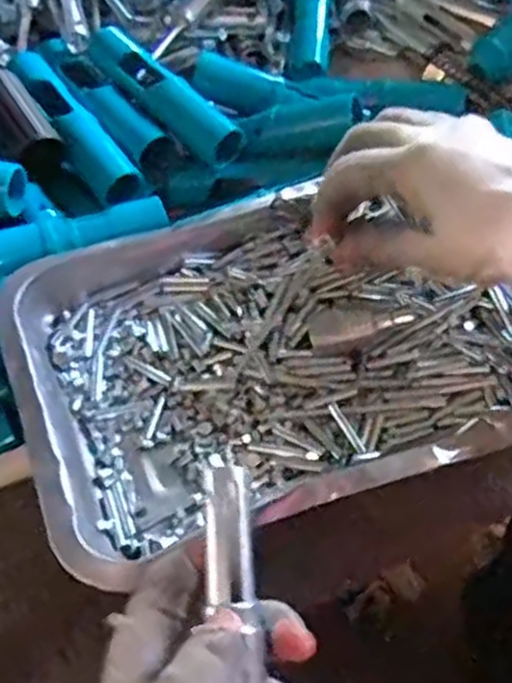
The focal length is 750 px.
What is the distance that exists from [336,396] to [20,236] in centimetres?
20.4

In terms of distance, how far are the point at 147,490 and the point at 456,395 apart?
156mm

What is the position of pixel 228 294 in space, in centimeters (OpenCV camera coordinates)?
(-1.5, -2.5, 40.2)

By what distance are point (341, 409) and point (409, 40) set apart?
1.136ft

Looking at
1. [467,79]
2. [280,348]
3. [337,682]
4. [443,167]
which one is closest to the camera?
[443,167]

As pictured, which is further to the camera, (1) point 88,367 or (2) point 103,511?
(1) point 88,367

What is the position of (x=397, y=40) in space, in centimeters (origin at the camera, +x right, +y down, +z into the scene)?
(11.0, -23.3, 57.7)

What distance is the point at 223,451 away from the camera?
0.360 metres

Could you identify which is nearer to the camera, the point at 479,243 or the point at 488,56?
the point at 479,243

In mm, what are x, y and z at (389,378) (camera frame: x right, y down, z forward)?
(68, 19, 378)

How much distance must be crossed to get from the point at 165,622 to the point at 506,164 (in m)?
0.236

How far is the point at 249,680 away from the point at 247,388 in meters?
0.150

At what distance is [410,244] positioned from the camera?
1.164ft

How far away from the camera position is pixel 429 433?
0.356 meters

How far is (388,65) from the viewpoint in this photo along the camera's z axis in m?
0.571

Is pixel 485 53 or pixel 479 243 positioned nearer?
pixel 479 243

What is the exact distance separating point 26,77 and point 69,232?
0.120 m

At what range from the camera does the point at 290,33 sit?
54.4 cm

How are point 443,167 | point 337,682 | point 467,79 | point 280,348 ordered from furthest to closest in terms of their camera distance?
point 337,682, point 467,79, point 280,348, point 443,167

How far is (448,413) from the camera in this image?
1.187 ft

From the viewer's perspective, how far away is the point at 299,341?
1.271 feet

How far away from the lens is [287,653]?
25.8 cm

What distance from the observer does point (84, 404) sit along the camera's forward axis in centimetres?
37.6
